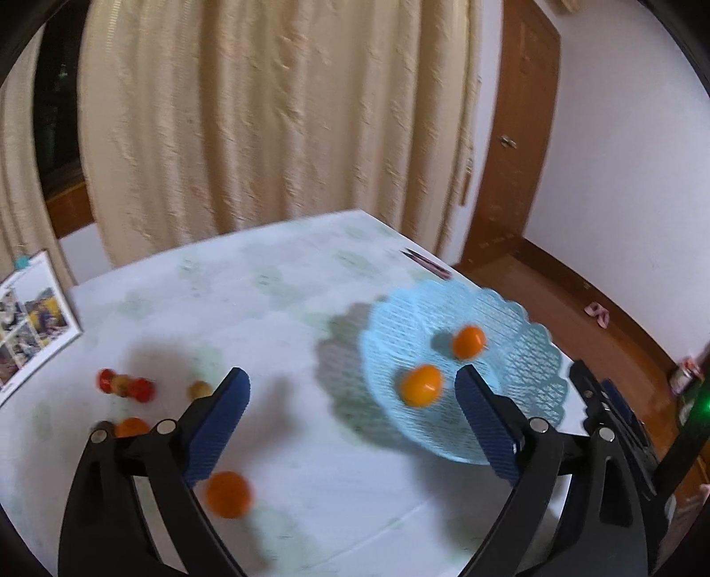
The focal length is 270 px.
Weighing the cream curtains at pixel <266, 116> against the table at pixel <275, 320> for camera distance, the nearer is the table.
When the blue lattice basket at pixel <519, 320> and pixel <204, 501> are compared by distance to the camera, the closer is pixel <204, 501>.
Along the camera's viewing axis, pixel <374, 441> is 0.213 metres out.
